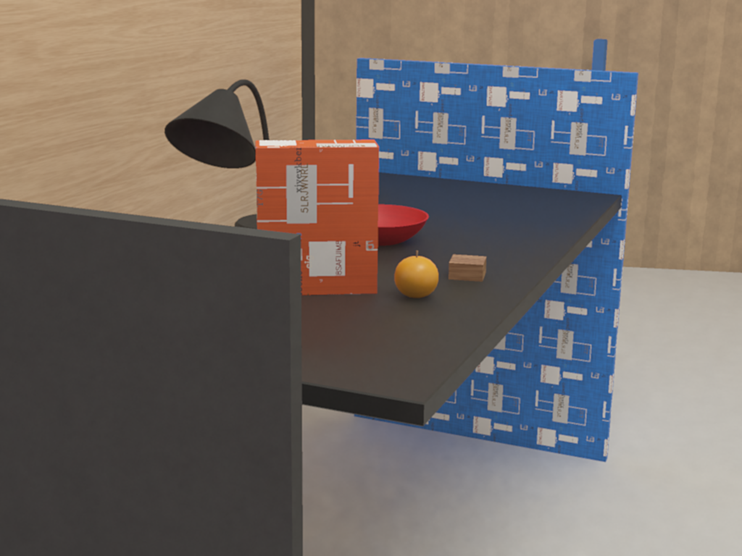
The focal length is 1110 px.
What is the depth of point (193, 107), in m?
1.703
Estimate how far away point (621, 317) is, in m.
3.449
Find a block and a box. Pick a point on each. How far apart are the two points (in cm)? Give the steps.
Block: pixel (467, 268), depth ≈ 170.1 cm
Box: pixel (324, 208), depth ≈ 159.0 cm
Offset in the image plane ≈ 23.1 cm
Depth offset = 170.1 - 159.0 = 11.1 cm
Total distance = sqrt(offset in the image plane^2 + depth offset^2) = sqrt(23.1^2 + 11.1^2) = 25.6 cm
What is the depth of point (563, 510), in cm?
226.7
